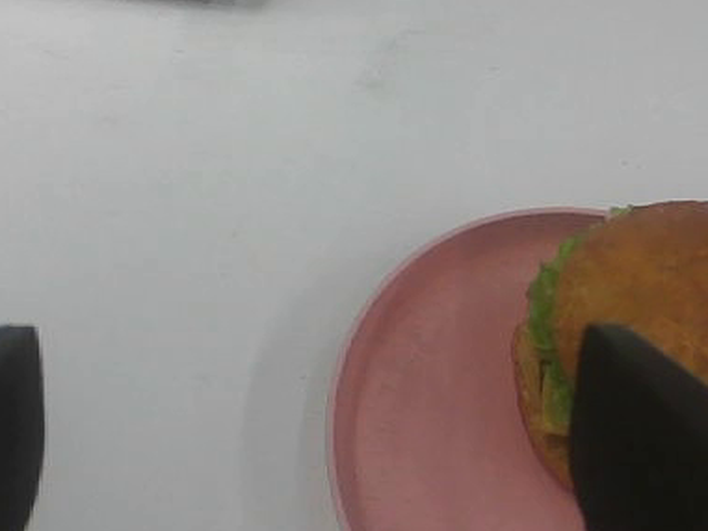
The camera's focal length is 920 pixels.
1. Would the NumPy slice img[:, img.shape[1] // 2:] include the burger at <697, 314>?
yes
2. To move the burger at <697, 314> to the centre of the picture, should it be slid left or right?
left
